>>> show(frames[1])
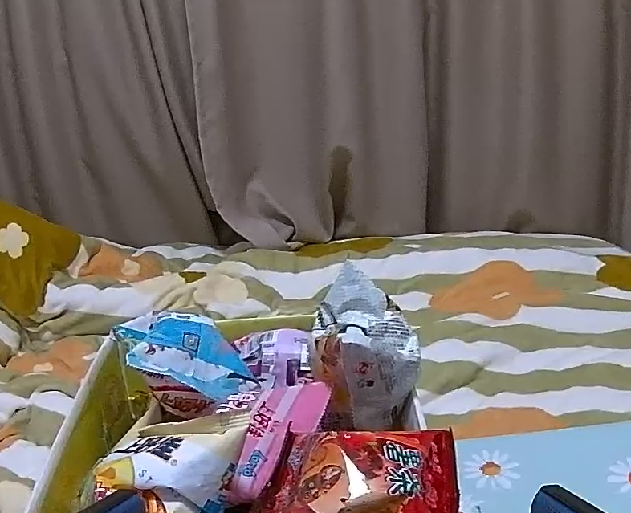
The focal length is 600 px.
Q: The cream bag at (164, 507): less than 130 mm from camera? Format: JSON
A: {"result": false}
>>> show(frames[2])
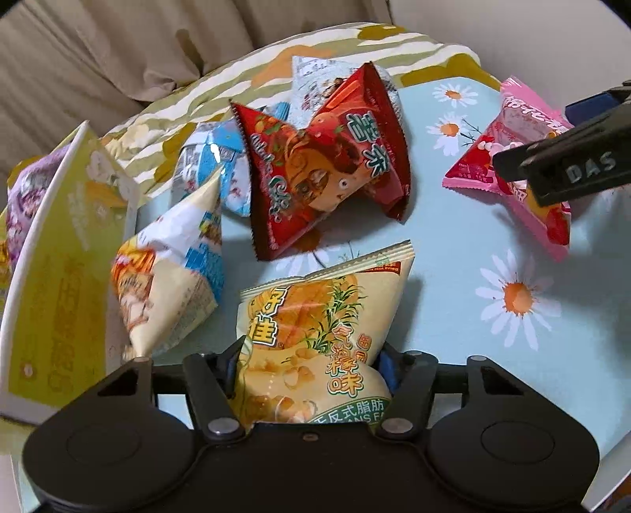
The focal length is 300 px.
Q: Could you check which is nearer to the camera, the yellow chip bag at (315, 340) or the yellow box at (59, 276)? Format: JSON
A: {"result": "yellow chip bag"}
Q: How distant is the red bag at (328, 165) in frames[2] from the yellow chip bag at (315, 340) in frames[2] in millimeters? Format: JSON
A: {"result_mm": 94}
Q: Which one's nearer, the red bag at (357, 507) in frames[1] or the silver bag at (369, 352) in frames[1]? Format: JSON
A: {"result": "red bag"}
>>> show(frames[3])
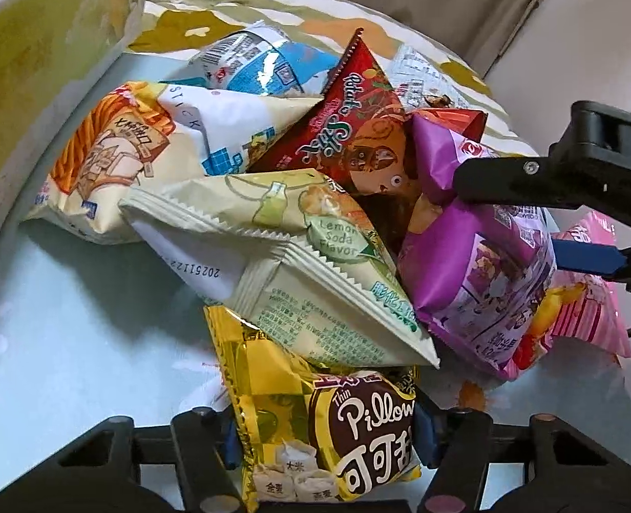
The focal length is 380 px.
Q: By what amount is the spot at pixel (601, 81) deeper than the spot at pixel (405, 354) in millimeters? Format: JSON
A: {"result_mm": 629}
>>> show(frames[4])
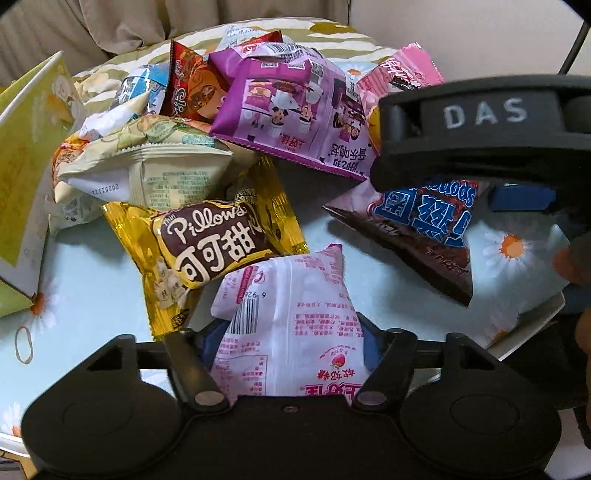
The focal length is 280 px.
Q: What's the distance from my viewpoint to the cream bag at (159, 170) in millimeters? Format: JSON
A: {"result_mm": 131}
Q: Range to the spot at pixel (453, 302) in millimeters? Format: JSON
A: {"result_mm": 153}
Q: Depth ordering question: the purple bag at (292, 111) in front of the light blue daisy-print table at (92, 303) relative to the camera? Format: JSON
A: {"result": true}
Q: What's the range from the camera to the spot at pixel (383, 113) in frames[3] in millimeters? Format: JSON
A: {"result_mm": 182}
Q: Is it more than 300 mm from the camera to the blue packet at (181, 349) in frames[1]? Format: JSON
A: {"result": true}
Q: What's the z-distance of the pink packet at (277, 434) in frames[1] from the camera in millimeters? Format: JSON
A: {"result_mm": 359}
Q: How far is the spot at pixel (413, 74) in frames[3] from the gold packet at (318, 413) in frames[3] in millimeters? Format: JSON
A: {"result_mm": 245}
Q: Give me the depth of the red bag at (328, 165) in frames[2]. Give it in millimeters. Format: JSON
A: {"result_mm": 153}
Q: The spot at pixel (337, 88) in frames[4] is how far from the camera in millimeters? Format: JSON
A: {"result_mm": 147}
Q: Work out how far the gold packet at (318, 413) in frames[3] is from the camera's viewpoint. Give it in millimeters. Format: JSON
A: {"result_mm": 103}
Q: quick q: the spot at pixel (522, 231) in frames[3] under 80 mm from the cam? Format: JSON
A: {"result": false}
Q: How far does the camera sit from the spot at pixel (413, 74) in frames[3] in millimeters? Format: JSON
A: {"result_mm": 253}
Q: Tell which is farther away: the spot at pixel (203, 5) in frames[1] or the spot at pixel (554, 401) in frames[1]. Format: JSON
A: {"result": "spot at pixel (203, 5) in frames[1]"}
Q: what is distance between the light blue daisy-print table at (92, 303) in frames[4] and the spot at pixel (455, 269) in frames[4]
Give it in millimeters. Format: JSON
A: {"result_mm": 250}
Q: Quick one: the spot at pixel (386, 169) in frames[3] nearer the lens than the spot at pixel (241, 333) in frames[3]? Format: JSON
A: {"result": false}
